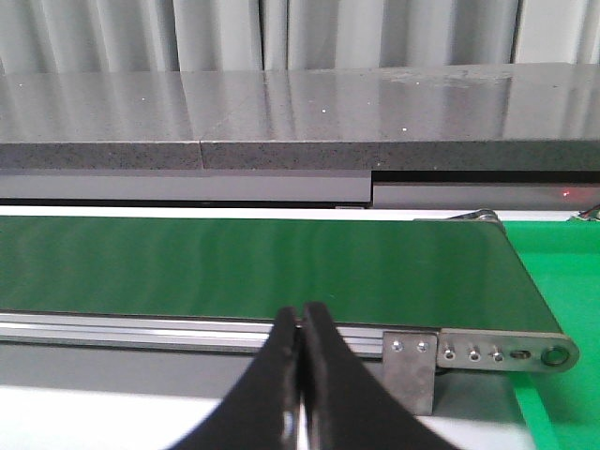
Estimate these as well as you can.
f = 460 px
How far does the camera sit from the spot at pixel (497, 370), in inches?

11.3in

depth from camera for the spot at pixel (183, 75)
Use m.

1.148m

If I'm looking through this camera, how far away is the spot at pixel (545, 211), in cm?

58.2cm

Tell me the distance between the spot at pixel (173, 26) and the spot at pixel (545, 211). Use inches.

39.5in

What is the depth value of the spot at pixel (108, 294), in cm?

33.8cm

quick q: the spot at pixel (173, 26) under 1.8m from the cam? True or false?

true

